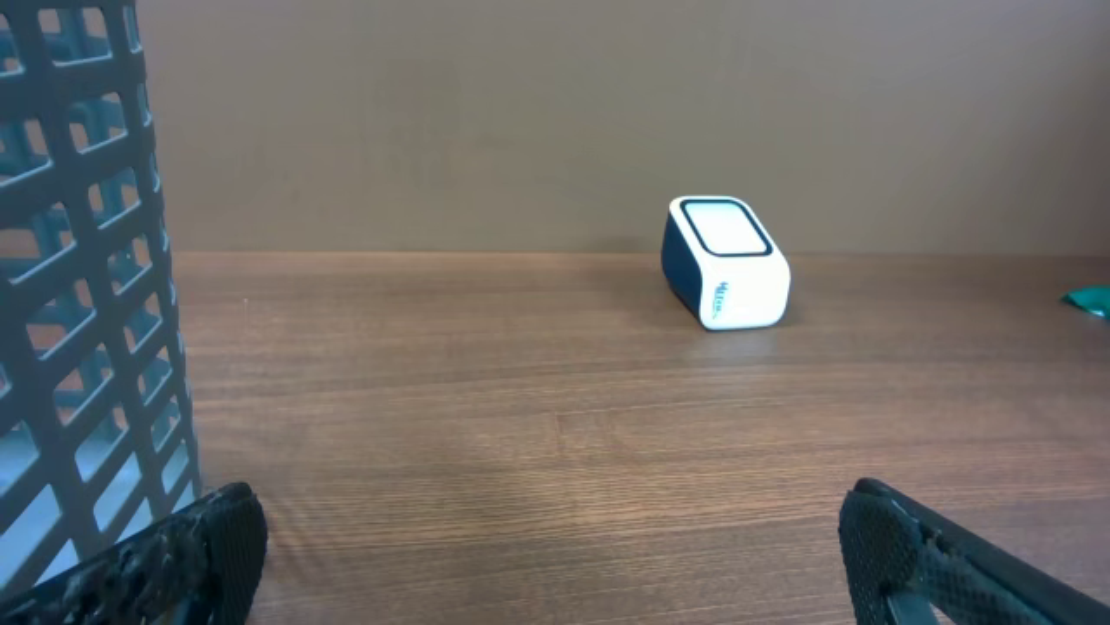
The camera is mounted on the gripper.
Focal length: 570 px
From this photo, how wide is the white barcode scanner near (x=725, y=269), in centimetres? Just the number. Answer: 11.6
